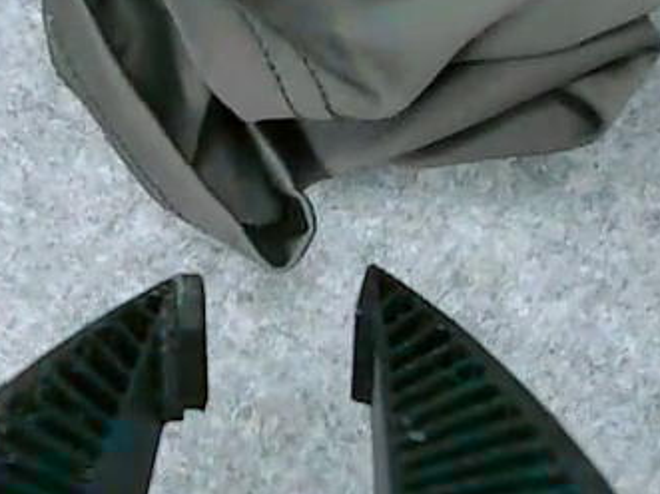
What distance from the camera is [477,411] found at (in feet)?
0.348

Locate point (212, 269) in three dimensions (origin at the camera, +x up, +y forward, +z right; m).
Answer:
(-0.006, 0.232, -0.030)

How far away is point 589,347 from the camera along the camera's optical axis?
0.246m

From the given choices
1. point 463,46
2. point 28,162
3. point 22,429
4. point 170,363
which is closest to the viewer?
point 22,429

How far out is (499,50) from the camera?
17.0cm

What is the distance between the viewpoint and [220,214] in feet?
0.563

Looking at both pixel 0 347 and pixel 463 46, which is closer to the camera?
pixel 463 46

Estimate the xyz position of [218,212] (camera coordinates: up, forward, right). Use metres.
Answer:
(0.007, 0.171, -0.021)

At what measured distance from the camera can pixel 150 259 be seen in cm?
23.0

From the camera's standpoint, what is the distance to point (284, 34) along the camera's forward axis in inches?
6.00

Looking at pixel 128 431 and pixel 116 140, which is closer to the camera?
pixel 128 431

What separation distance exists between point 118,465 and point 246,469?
0.154 meters

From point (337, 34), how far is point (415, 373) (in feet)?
0.237

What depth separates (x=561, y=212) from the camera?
23.1cm

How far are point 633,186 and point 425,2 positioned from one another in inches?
3.73

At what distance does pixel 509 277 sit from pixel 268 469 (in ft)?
0.274

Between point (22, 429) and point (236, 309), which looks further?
point (236, 309)

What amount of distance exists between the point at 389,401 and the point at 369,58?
7.4 centimetres

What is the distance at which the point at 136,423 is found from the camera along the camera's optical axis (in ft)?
0.371

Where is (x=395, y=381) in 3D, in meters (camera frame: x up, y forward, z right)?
(-0.016, 0.112, 0.008)

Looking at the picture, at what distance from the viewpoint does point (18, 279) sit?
0.230 metres

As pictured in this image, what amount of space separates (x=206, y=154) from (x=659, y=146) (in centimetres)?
11.3

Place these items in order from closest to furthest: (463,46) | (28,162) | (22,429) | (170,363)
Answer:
(22,429) → (170,363) → (463,46) → (28,162)
